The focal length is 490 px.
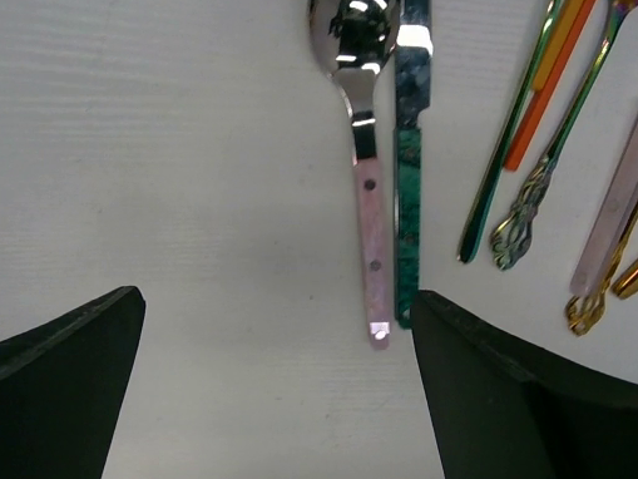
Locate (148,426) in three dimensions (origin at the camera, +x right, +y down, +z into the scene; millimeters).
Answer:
(-103, 113, 290)

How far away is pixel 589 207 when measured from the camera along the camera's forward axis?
0.898 ft

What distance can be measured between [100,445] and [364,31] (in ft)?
0.57

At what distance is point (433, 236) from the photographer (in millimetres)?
266

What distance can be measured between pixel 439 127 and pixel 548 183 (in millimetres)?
70

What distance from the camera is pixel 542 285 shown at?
29.1 centimetres

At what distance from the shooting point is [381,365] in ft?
0.97

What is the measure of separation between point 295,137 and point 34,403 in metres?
0.17

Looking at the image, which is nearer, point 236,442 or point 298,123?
point 298,123

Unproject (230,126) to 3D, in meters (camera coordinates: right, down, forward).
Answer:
(-0.041, -0.053, 0.225)

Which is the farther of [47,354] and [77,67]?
[77,67]

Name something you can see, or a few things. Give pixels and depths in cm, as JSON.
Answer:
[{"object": "pink-handled silver spoon", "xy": [371, 202], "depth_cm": 24.4}, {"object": "teal-handled knife", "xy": [406, 211], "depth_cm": 25.1}]

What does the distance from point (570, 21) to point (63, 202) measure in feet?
0.82

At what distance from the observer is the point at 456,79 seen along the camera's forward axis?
0.23m

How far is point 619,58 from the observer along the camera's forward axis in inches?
9.51

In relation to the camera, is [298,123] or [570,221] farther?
[570,221]

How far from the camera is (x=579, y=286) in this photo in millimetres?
295

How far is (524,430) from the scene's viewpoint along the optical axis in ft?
0.26
